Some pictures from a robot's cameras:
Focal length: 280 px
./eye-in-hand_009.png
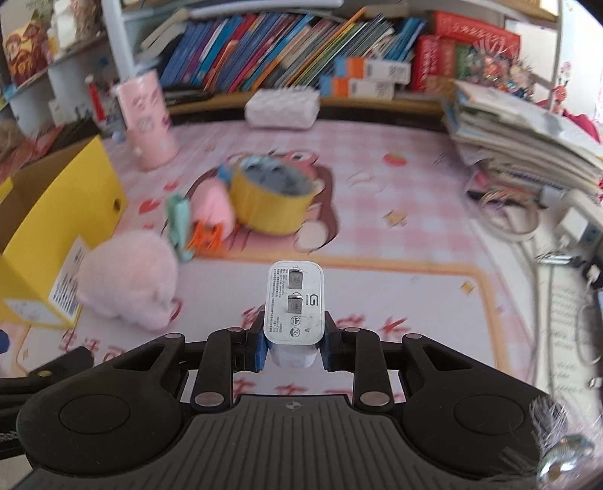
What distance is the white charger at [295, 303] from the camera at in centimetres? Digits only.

11.6

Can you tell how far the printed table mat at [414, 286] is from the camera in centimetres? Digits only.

23.1

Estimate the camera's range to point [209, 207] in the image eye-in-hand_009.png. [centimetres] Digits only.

24.4

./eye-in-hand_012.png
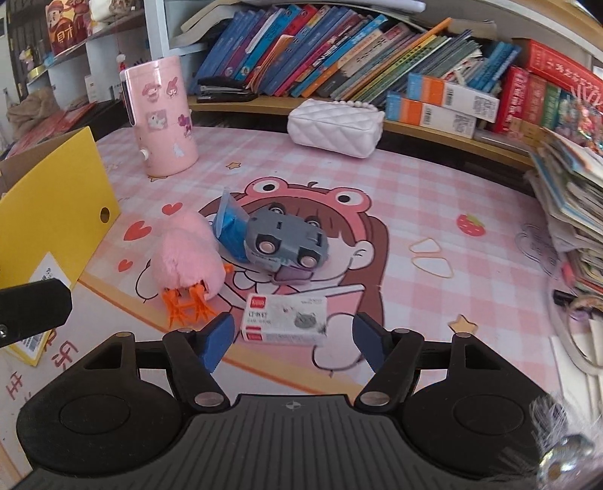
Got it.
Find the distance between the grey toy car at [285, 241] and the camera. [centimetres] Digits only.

18.3

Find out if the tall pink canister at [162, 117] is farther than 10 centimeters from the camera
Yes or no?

Yes

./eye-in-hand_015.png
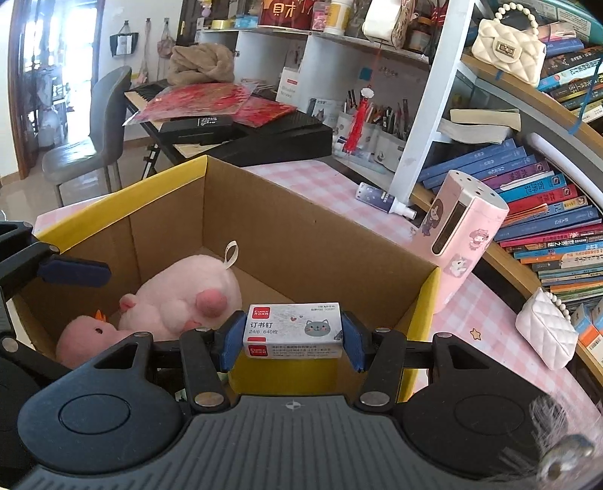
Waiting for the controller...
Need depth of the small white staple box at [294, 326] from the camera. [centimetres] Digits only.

13.4

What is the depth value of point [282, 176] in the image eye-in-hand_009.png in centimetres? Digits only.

29.0

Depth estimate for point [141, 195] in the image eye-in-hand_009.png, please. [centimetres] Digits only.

36.8

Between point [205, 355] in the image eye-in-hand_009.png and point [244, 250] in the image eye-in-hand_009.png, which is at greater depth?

point [244, 250] in the image eye-in-hand_009.png

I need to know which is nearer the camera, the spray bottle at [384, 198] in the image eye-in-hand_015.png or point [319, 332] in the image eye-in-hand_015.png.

point [319, 332] in the image eye-in-hand_015.png

